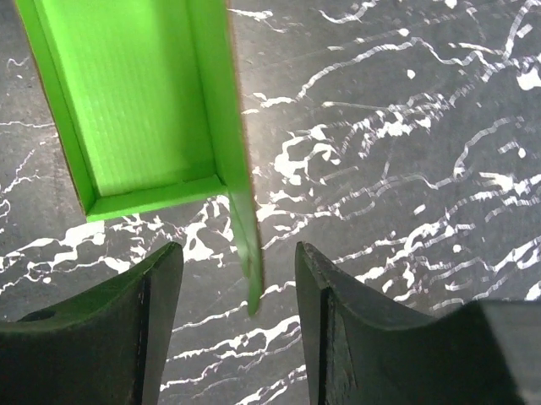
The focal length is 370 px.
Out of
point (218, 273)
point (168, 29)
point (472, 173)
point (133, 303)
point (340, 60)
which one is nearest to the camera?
point (133, 303)

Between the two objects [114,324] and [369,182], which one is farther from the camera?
[369,182]

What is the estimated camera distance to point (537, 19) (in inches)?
10.18

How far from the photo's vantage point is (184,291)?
10.12 inches

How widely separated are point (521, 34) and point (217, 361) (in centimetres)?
32.6

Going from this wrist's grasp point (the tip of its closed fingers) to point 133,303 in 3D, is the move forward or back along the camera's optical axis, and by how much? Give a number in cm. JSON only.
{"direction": "back", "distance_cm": 6.3}

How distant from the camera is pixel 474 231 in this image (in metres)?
0.31

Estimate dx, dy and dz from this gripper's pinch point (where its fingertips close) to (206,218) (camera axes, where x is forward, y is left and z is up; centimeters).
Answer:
(9.4, 2.9, 0.9)

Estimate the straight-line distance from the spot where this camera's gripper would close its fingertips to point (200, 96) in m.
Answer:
0.11

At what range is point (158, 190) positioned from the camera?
22.3cm

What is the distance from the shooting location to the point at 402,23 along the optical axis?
0.23 m

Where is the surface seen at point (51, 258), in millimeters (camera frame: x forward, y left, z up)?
(223, 137, -35)

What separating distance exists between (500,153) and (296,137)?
0.17 m

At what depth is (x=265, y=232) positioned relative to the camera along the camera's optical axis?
0.848 ft

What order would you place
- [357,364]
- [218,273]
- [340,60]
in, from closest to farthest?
[357,364], [340,60], [218,273]

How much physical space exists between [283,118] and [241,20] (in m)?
0.06

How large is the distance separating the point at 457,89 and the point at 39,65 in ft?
0.85

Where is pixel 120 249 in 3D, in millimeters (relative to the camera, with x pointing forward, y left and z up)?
(234, 98, -31)

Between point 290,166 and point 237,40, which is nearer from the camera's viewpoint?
point 237,40

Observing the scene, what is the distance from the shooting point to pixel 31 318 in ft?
0.23

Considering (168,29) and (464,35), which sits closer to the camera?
(168,29)

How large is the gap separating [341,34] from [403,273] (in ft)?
0.64

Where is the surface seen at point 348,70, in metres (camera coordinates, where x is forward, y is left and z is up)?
(0.234, -0.049, 0.083)

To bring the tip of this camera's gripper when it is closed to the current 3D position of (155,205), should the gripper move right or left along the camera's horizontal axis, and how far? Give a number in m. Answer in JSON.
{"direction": "left", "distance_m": 0.054}

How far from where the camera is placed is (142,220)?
0.23 metres

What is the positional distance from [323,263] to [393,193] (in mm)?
181

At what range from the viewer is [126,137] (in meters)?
0.21
